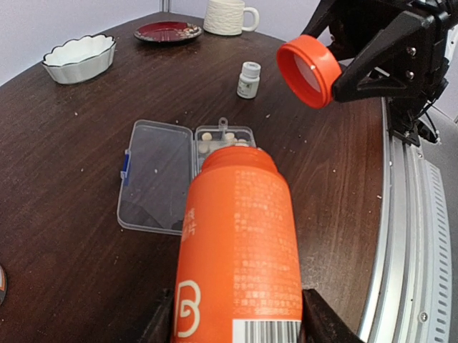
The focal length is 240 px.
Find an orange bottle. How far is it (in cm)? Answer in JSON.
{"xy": [239, 289], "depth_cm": 7.1}
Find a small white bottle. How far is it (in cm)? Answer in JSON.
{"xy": [248, 81], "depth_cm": 32.3}
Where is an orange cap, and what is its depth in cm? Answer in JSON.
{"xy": [309, 67], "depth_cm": 13.0}
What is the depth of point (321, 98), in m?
0.143
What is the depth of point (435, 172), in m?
0.316
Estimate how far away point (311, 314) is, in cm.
7.5
